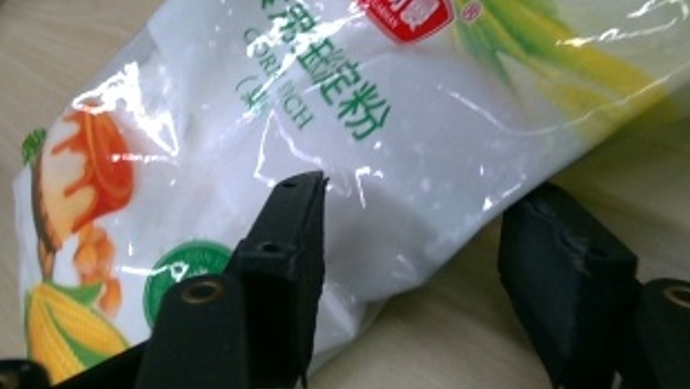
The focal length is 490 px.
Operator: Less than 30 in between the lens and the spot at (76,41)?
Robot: Yep.
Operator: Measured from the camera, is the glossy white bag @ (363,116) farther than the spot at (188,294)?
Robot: Yep.
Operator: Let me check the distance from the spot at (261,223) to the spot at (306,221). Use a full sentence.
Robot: In the real scene, the spot at (261,223) and the spot at (306,221) are separated by 0.3 in, point to point.
